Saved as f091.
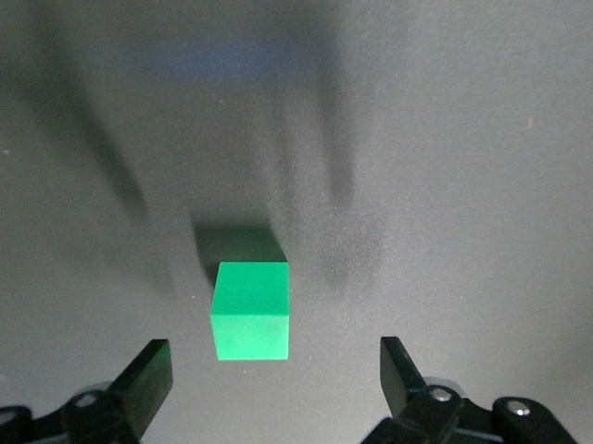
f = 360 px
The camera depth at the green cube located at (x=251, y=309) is 6 inches.
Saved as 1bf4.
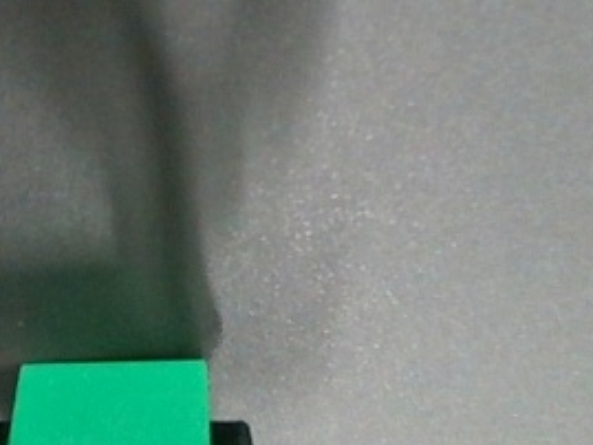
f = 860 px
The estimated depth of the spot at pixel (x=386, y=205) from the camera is 6 inches.
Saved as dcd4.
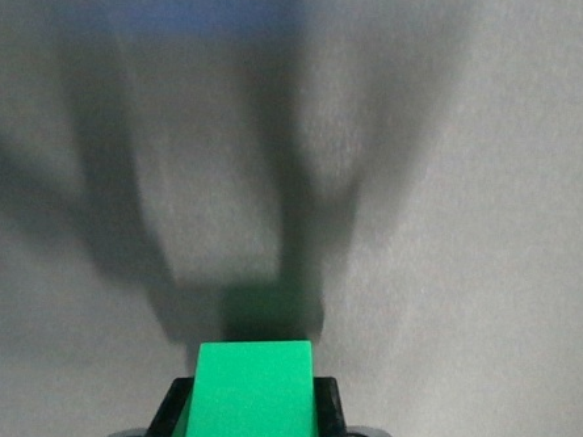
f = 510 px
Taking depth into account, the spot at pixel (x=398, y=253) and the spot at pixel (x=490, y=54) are 2 inches apart.
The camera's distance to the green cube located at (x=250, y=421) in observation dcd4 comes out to 5 inches.
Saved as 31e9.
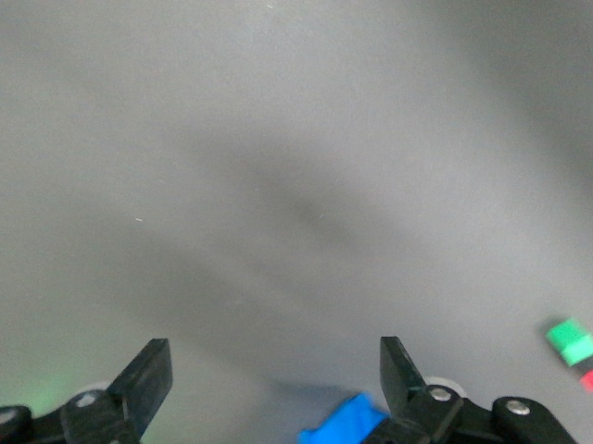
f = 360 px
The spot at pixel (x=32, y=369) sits 20 inches from the camera.
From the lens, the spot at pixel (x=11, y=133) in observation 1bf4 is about 5 inches away.
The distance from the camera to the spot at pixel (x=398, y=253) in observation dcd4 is 6 inches.
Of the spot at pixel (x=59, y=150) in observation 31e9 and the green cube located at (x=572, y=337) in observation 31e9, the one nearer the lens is the spot at pixel (x=59, y=150) in observation 31e9.
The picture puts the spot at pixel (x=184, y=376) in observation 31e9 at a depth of 21 inches.
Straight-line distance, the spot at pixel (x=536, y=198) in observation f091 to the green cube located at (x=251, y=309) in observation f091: 6 inches.
